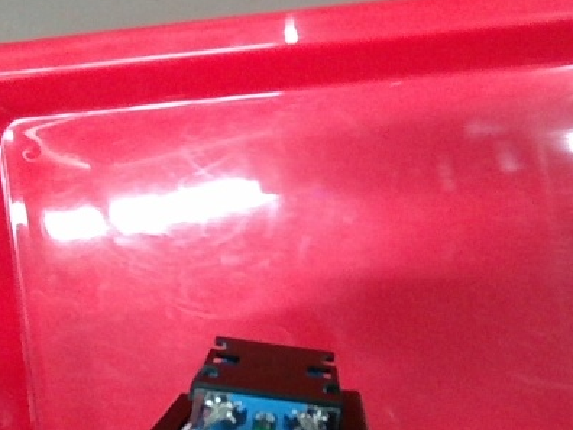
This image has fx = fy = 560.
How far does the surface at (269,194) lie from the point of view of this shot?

about 24.2 cm

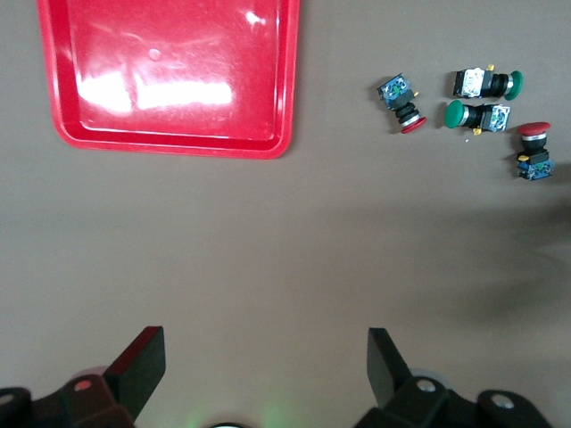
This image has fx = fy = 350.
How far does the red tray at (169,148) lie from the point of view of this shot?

about 49.1 cm

